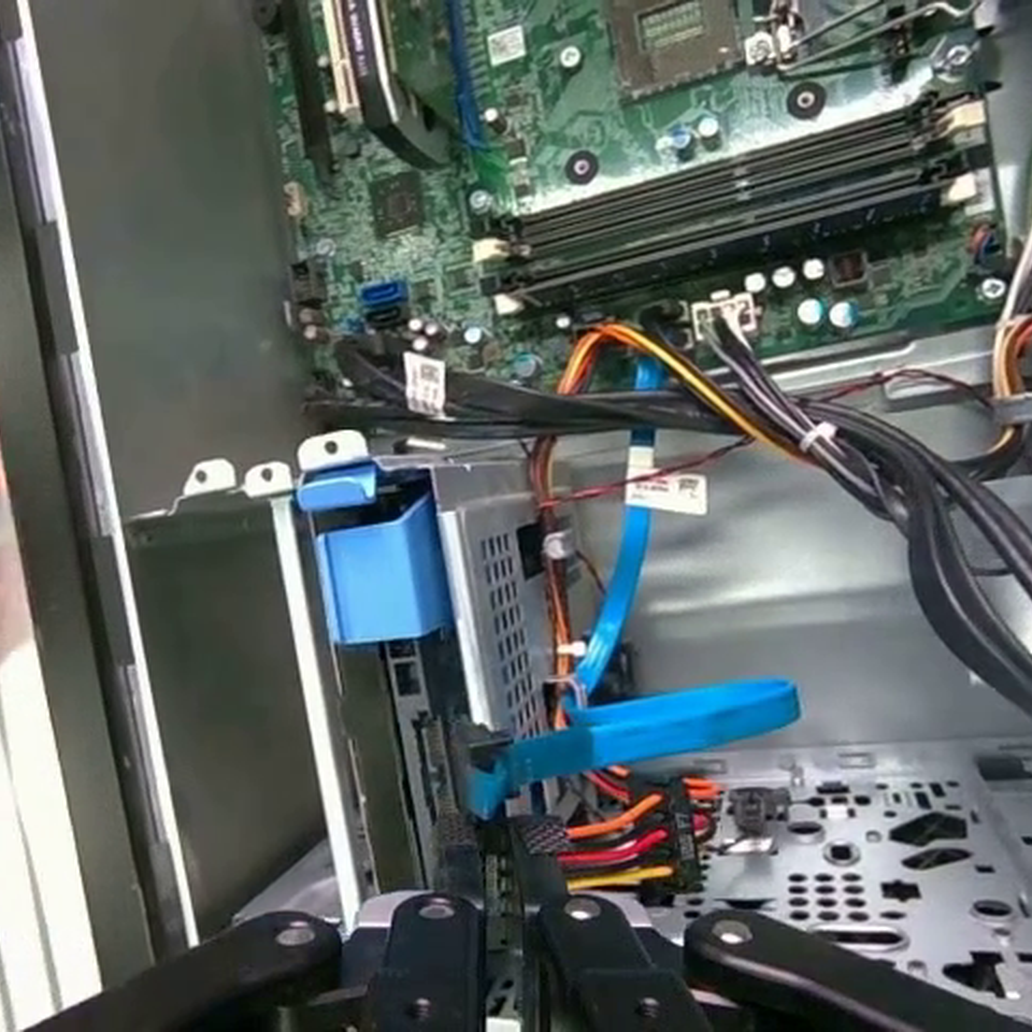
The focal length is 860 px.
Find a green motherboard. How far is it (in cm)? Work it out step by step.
Position in the image: (656, 155)
Endpoints: (287, 193), (992, 193)
Size in pixels = 992 − 287 = 705 px
Physical size ≈ 24.6 cm
Distance from the camera = focal length × physical size ÷ size in pixels = 860 × 24.6 ÷ 705 = 30.0 cm
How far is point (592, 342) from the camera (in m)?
0.276
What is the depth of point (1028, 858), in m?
0.215
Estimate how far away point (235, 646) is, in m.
0.274
